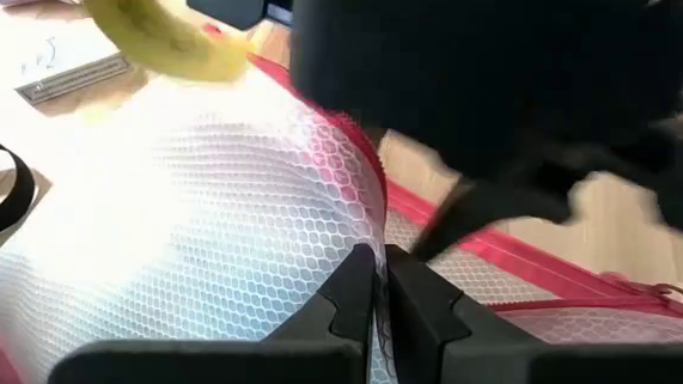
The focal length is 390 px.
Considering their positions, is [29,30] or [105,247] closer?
[105,247]

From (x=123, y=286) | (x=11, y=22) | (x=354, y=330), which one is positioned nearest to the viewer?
(x=354, y=330)

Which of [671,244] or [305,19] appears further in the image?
[671,244]

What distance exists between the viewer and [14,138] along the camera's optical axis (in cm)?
30.5

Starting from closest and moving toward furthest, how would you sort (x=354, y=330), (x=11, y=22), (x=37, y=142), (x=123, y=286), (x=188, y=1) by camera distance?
(x=354, y=330) → (x=188, y=1) → (x=123, y=286) → (x=37, y=142) → (x=11, y=22)

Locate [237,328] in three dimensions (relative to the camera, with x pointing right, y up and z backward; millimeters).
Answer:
(-39, -51, -144)

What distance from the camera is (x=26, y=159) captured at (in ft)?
0.956

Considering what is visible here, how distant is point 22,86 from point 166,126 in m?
0.224

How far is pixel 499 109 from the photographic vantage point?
6.0cm

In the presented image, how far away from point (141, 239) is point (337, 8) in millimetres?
160

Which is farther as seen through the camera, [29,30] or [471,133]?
[29,30]

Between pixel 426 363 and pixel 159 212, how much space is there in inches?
6.00

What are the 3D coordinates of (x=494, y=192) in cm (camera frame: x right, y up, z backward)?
(4.8, 0.0, -12.1)

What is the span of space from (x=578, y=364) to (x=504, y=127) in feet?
0.123

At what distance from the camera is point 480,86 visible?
0.060m

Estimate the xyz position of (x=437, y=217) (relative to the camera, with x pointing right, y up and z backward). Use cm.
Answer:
(3.5, -0.9, -14.3)

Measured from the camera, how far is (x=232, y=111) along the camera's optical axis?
6.44 inches

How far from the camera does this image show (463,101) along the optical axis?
0.208 ft

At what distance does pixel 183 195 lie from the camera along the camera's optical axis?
0.174 metres

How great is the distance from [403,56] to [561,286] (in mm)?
190

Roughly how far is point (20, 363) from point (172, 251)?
10.4 cm

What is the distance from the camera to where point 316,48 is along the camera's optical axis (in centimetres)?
6.9

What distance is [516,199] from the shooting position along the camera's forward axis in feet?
0.393
